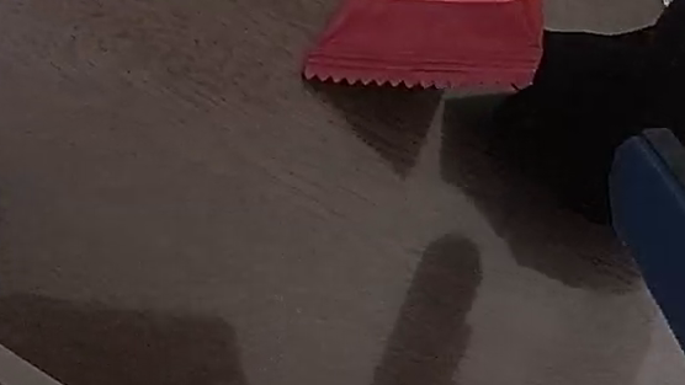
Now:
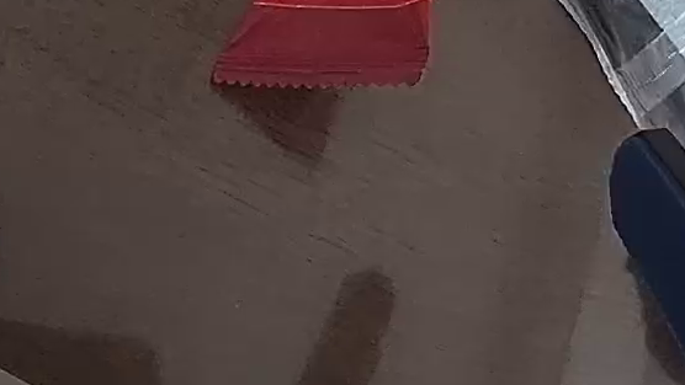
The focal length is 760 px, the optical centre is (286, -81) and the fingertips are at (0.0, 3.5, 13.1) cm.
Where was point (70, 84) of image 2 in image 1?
[148, 74]
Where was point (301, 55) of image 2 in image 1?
[400, 51]
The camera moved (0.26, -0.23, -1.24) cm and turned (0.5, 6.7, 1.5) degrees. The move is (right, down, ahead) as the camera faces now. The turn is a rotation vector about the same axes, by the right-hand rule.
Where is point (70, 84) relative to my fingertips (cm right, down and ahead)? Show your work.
Same point in image 1: (148, 74)
Lens distortion: too large to triangulate
Depth by eye: about 14.8 cm
Right of the camera: about -4.4 cm
Down from the camera: about 3.4 cm
Offset = (right, down, depth) - fingertips = (-4.4, 3.4, 14.8) - (0.0, 3.5, 13.1) = (-4.4, -0.1, 1.7) cm
Between the fingers? no
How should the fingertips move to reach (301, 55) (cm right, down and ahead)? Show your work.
Same point in image 1: (400, 51)
Lens distortion: too large to triangulate
Depth by eye: about 15.1 cm
Right of the camera = (x - centre x) * depth / focal length = (301 - 286) * 15.1 / 760 = 0.3 cm
Down from the camera = (y - centre y) * depth / focal length = (55 - (-81)) * 15.1 / 760 = 2.7 cm
Offset = (right, down, depth) - fingertips = (0.3, 2.7, 15.1) - (0.0, 3.5, 13.1) = (0.3, -0.8, 2.0) cm
Between the fingers? no
